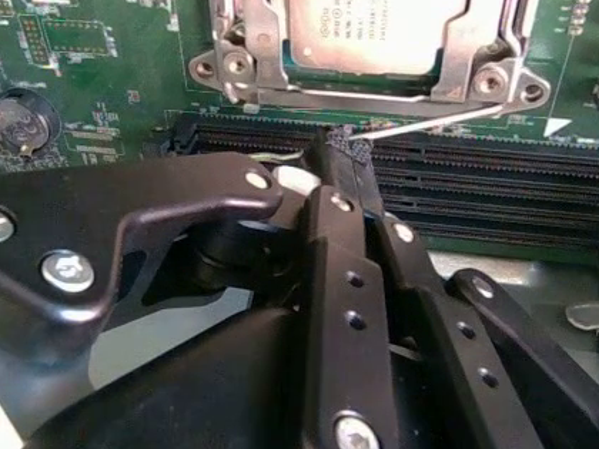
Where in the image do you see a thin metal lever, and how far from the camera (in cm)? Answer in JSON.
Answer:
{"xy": [437, 119], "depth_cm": 16.2}

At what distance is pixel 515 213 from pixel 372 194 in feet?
0.224

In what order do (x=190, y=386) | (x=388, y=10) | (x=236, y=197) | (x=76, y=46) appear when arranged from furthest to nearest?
(x=76, y=46) → (x=388, y=10) → (x=236, y=197) → (x=190, y=386)

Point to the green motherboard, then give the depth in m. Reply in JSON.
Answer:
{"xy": [79, 14], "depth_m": 0.163}

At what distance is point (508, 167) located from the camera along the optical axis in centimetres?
17.0

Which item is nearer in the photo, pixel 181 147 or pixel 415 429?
pixel 415 429

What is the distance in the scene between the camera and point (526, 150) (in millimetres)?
165

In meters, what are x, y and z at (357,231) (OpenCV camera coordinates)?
(0.012, 0.001, 0.114)

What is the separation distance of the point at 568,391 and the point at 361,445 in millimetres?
51

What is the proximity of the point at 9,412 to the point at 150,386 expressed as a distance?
0.016 metres

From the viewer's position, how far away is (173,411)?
67 millimetres

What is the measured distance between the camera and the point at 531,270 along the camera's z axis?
19.6cm

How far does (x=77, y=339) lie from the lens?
0.231 ft

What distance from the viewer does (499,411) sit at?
3.08 inches

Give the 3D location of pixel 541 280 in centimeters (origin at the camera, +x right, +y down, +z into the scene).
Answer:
(8.2, 1.9, 19.3)

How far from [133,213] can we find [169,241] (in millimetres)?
13

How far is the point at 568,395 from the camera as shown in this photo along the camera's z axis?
9.7 centimetres

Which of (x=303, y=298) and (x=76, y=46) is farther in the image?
(x=76, y=46)

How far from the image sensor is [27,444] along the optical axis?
5.9 cm
